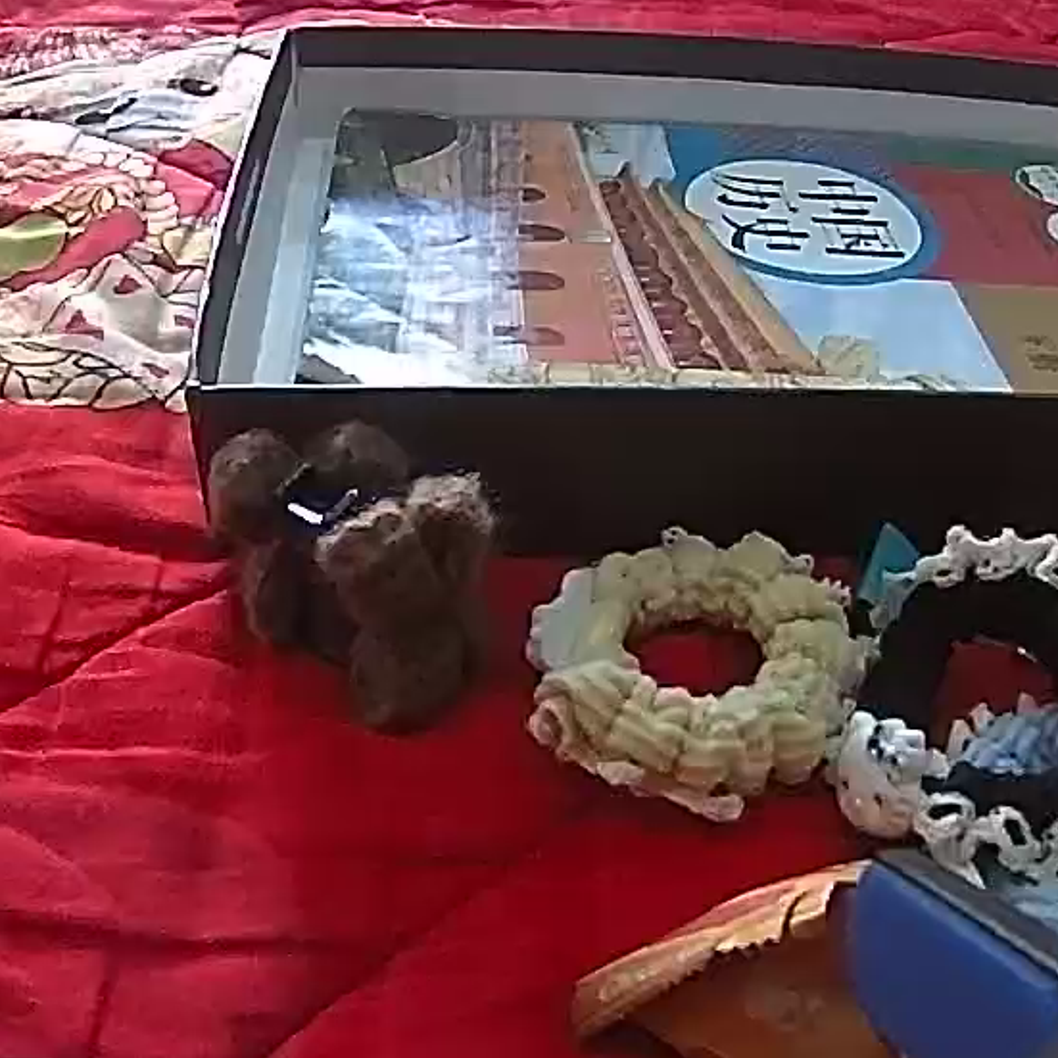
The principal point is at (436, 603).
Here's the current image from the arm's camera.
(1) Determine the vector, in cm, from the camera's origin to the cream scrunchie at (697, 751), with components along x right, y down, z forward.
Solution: (4.7, 4.0, 23.0)
